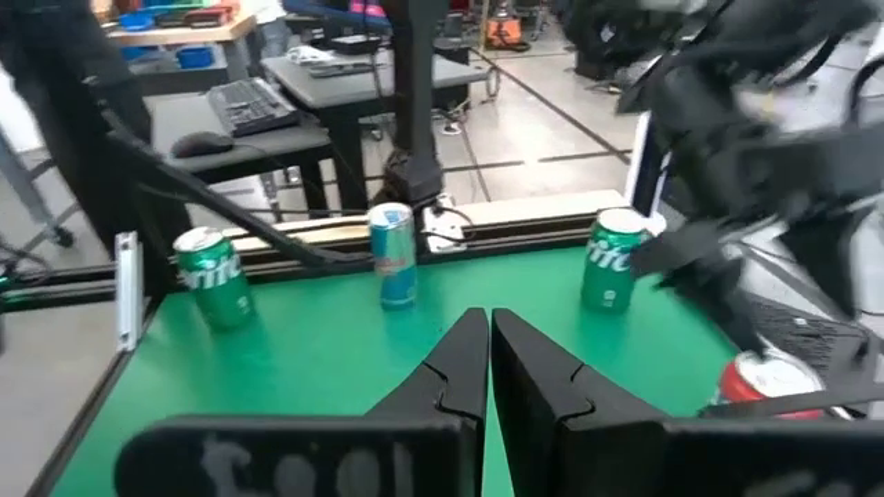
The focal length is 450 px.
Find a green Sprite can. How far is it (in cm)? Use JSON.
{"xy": [618, 234], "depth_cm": 51.6}
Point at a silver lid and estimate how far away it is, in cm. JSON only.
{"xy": [203, 236], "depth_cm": 53.9}
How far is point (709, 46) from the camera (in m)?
0.299
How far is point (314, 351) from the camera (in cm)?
54.8
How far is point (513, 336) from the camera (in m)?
0.087
